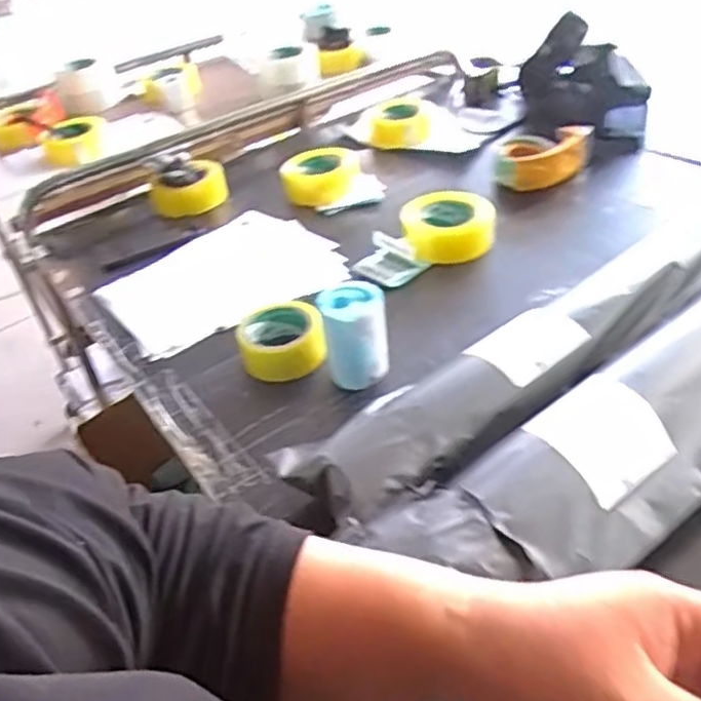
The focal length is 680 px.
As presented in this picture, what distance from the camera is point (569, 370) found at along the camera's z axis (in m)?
0.689

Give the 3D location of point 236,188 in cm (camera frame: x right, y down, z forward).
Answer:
(-21.3, -30.4, 126.6)

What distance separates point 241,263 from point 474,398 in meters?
0.516

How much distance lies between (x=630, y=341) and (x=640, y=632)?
49.6 centimetres

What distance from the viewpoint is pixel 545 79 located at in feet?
4.401

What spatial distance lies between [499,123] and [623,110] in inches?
9.18

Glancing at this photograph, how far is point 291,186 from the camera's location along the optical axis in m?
1.183

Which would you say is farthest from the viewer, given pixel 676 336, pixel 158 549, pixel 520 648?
pixel 676 336

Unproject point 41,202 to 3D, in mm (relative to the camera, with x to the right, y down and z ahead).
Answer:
(-518, -248, 1135)

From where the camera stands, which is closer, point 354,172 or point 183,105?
point 354,172

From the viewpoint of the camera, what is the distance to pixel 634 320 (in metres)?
0.735

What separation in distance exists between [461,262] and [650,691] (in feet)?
2.514

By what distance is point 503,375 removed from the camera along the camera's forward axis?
688mm

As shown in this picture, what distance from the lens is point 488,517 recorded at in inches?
21.31

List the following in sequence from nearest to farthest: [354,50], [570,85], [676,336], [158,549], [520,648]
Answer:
[520,648]
[158,549]
[676,336]
[570,85]
[354,50]

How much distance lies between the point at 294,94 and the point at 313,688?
1220mm

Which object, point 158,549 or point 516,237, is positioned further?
point 516,237

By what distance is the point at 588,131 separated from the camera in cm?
111.6

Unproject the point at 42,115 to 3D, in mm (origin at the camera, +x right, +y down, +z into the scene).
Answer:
(-613, -468, 1345)

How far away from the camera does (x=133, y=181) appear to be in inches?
46.93

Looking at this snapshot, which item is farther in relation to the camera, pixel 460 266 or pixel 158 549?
pixel 460 266

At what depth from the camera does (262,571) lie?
0.352 meters

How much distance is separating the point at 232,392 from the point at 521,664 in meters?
0.591
